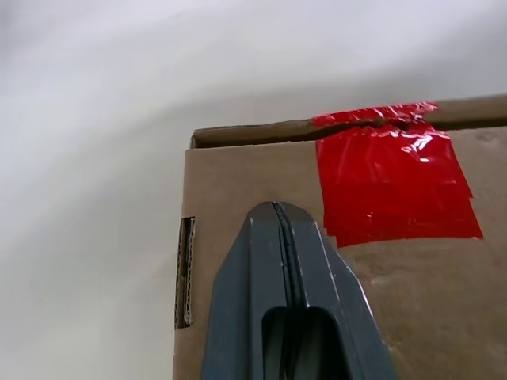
Operator: Suppose two grippers wait at opposite side edges of the image. Which one, right or left, has the shorter reach to the red tape?
Robot: right
Operator: Which vertical line of a 3x3 composition grid lies farther from the red tape: right or left?
Robot: left
